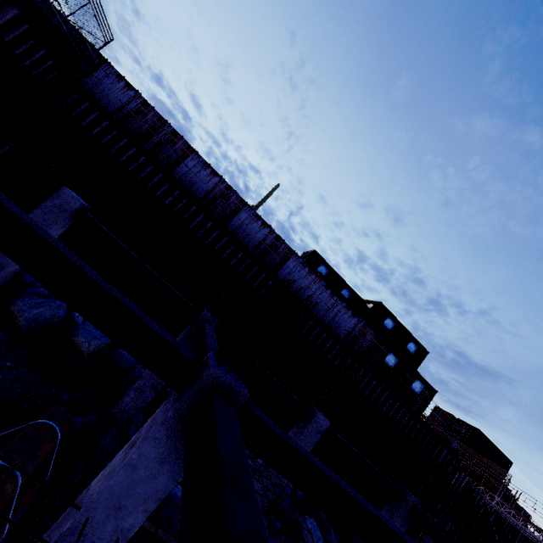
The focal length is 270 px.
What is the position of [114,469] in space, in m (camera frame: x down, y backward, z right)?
(2.26, -3.09, -1.79)

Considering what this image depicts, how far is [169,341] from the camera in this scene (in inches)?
127

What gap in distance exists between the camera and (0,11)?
804 cm

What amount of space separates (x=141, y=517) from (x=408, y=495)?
1087 centimetres

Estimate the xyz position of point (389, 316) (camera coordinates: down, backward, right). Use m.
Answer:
(3.42, -20.86, 9.03)

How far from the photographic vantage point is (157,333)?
318 cm

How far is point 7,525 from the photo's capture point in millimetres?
4324

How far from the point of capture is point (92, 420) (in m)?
7.14

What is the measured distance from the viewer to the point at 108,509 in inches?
115

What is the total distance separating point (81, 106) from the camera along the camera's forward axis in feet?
37.4

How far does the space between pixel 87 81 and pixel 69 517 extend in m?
17.7

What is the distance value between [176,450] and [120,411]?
5602 millimetres

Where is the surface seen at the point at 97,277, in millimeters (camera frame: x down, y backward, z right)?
(65, -3213, -2053)

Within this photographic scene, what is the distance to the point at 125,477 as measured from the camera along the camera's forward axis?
2.96 metres

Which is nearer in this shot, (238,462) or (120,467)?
(238,462)

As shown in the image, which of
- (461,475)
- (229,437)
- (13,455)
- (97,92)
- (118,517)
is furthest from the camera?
(461,475)

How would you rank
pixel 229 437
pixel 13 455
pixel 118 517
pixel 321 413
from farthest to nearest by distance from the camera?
1. pixel 321 413
2. pixel 13 455
3. pixel 118 517
4. pixel 229 437

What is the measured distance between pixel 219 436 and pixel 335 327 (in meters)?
15.6

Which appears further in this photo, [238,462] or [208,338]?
[208,338]

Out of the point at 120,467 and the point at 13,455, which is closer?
the point at 120,467

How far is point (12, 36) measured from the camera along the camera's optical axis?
864 centimetres

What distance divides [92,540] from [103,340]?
6326 mm

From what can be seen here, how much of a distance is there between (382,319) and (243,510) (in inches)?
833
